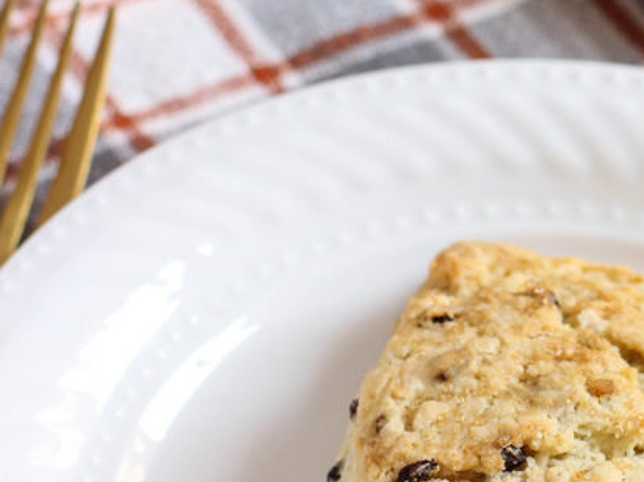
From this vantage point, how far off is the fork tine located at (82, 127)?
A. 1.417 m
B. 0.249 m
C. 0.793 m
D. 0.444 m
D.

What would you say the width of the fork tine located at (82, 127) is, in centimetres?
0.5 cm.

